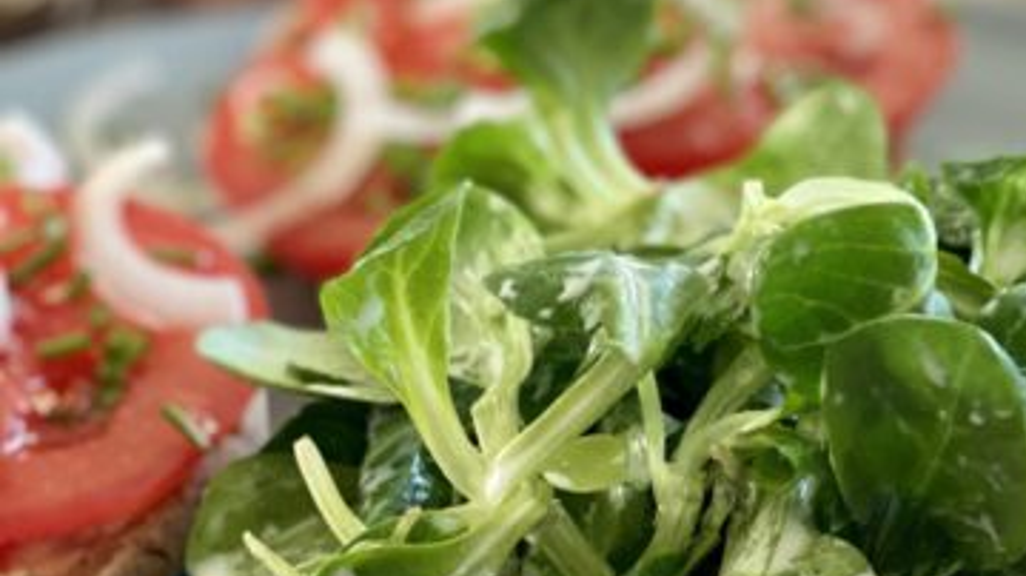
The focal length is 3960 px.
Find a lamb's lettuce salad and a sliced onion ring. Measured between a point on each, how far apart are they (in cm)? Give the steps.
Lamb's lettuce salad: pixel (773, 551), depth ~ 38.1 cm
Sliced onion ring: pixel (351, 138), depth ~ 48.9 cm
Offset across the image ~ 6.6 cm
Depth offset = 48.9 - 38.1 = 10.8 cm
Distance = sqrt(offset across the image**2 + depth offset**2) = sqrt(6.6**2 + 10.8**2) = 12.7 cm
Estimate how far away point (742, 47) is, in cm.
50.4
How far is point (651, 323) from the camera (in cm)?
39.0
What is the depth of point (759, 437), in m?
0.390
